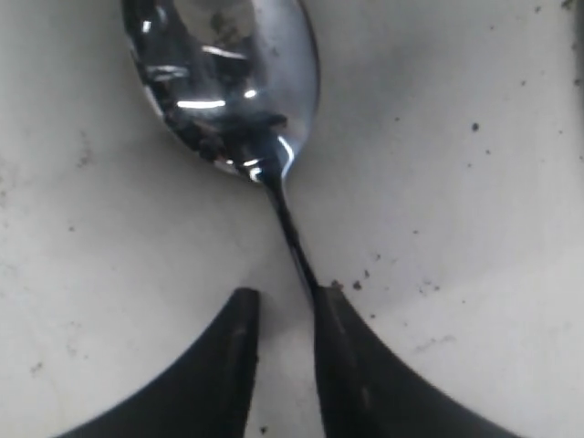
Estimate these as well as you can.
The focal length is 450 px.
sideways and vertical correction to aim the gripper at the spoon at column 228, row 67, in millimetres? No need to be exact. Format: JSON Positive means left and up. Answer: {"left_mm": 13, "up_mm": 65}
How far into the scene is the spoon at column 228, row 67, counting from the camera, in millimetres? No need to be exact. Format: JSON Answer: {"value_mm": 94}
